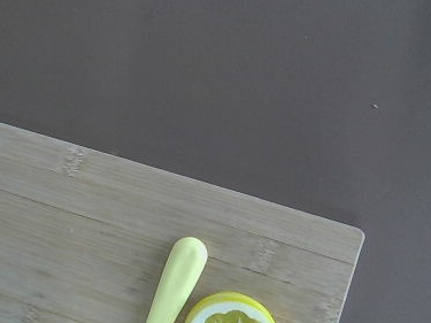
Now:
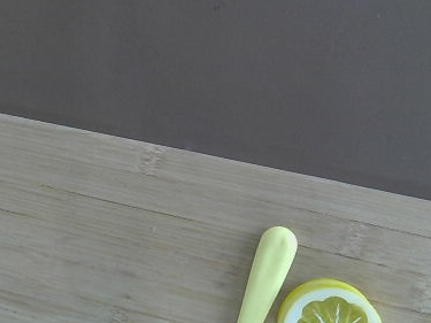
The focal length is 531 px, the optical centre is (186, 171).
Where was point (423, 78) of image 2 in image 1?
[343, 102]
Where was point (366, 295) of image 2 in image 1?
[270, 311]
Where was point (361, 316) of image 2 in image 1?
out of view
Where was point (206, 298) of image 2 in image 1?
[117, 302]
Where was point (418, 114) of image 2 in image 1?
[336, 137]
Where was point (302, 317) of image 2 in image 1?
out of view
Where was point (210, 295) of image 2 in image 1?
[121, 300]
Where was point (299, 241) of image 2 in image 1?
[209, 253]
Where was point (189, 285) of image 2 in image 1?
[101, 288]
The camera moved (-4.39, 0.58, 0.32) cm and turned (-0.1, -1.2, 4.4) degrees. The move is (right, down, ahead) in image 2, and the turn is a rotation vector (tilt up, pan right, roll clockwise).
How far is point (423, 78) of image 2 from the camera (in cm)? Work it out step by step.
Same point in image 1: (343, 102)
Lens distortion: small
Without the rotation = (343, 102) rotated by (0.1, 1.2, -4.4) degrees = (349, 88)
Parallax in x = 349 − 423 = -74 px
Pixels from centre = 349 − 186 = 163 px
Depth = (focal length × move right − pixels from centre × move ahead) ÷ parallax = (531 × (-4.39) − 163 × 0.32) ÷ (-74) = (-2331.09 − 52.16) ÷ (-74) = -2383.25 ÷ (-74) = 32.2 cm
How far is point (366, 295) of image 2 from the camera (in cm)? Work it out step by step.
Same point in image 1: (270, 311)
Lens distortion: small
Without the rotation = (270, 311) rotated by (0.1, 1.2, -4.4) degrees = (292, 303)
Parallax in x = 292 − 366 = -74 px
Pixels from centre = 292 − 186 = 106 px
Depth = (focal length × move right − pixels from centre × move ahead) ÷ parallax = (531 × (-4.39) − 106 × 0.32) ÷ (-74) = (-2331.09 − 33.92) ÷ (-74) = -2365.01 ÷ (-74) = 32.0 cm
